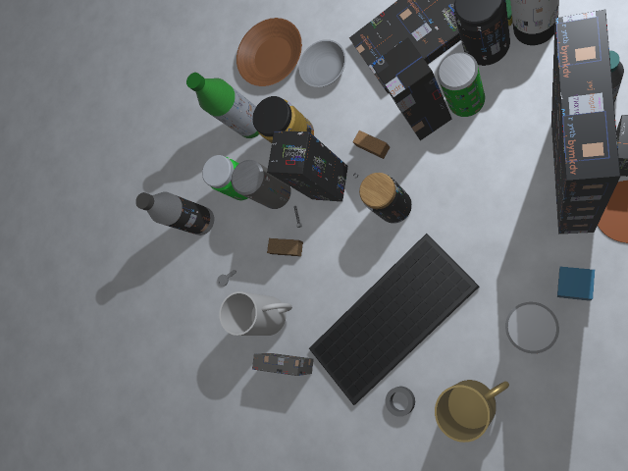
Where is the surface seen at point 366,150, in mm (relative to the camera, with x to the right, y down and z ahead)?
(100, -162, 1027)

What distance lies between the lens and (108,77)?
4.375ft

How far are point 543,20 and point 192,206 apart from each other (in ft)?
2.340

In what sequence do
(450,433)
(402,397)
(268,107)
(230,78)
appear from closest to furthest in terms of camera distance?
(450,433) < (402,397) < (268,107) < (230,78)

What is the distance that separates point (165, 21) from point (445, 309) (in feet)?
3.061

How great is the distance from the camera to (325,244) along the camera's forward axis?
1.033 metres

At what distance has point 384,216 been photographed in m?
0.926

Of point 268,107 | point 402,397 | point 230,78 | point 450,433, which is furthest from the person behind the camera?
point 230,78

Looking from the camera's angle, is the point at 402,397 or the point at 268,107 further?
the point at 268,107

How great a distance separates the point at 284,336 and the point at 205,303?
18.9cm

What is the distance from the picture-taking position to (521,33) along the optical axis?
3.027 ft

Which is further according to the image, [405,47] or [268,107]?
[268,107]

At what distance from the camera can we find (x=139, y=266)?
1.195 meters

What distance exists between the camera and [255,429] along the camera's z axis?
3.353 ft

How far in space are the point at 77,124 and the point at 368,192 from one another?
828mm

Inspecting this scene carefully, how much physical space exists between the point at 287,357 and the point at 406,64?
535mm

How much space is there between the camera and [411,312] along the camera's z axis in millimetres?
930

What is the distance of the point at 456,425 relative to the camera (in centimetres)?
86.0

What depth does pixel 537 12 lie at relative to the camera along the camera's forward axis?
0.845 metres

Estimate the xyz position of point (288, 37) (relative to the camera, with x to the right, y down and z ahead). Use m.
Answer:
(-0.052, -0.414, 1.140)

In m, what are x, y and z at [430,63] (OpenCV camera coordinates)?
(0.220, -0.326, 1.014)

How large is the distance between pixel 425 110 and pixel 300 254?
0.356m
